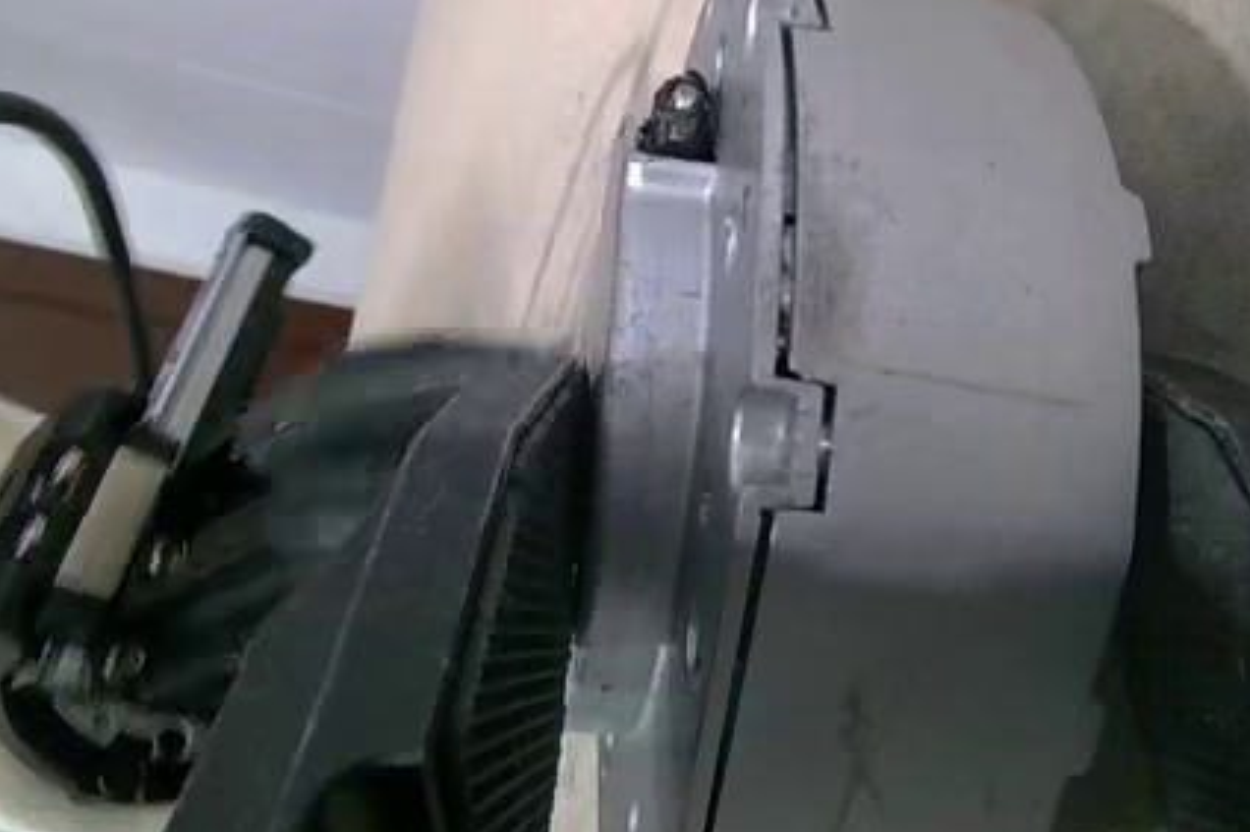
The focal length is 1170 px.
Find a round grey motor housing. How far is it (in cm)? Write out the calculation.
Pixel: (871, 370)
Opposite edges: (599, 456), (1133, 497)
Size in pixels = √((1133 - 599)² + (497 - 456)²) = 536 px
Real size ≈ 3.8 cm
Distance from the camera = focal length × real size / size in pixels = 1170 × 3.8 / 536 = 8.3 cm
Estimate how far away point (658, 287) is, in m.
0.089
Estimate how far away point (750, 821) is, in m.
0.080
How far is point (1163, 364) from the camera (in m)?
0.083
